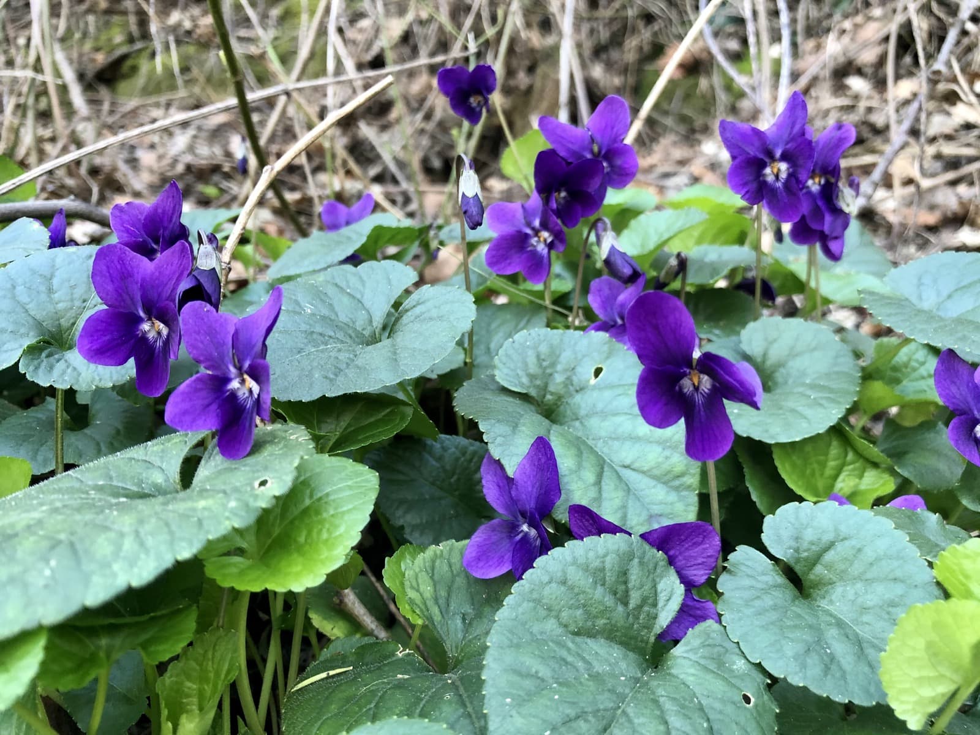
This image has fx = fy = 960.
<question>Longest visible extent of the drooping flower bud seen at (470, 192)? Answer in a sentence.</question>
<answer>Measured along its longest side, the drooping flower bud seen at (470, 192) is about 1.5 cm.</answer>
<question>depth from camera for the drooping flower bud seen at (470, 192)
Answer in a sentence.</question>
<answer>The drooping flower bud seen at (470, 192) is at a depth of 18.2 cm.</answer>
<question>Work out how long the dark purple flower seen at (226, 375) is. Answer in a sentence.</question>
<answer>The object referred to as the dark purple flower seen at (226, 375) is roughly 2.4 cm long.</answer>
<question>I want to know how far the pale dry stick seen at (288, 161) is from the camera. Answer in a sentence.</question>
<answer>The pale dry stick seen at (288, 161) has a depth from the camera of 18.4 cm.</answer>
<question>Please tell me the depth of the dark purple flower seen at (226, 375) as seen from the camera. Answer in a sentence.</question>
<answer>The camera sees the dark purple flower seen at (226, 375) at a depth of 13.5 cm.</answer>
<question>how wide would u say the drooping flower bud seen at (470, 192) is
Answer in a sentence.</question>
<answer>To grasp the drooping flower bud seen at (470, 192), the gripper must open about 0.5 cm.</answer>
